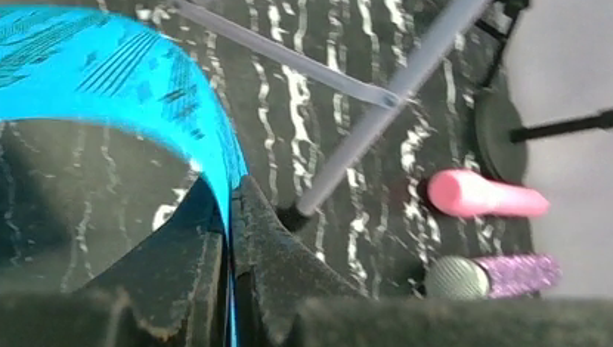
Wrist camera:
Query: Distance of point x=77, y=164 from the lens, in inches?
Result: about 14.1 in
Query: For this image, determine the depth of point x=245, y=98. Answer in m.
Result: about 0.467 m
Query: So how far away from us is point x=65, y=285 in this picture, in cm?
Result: about 34.5 cm
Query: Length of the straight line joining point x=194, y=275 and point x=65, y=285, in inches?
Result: about 11.3 in
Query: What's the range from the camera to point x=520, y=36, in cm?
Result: about 85.8 cm
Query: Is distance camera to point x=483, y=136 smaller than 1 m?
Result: yes
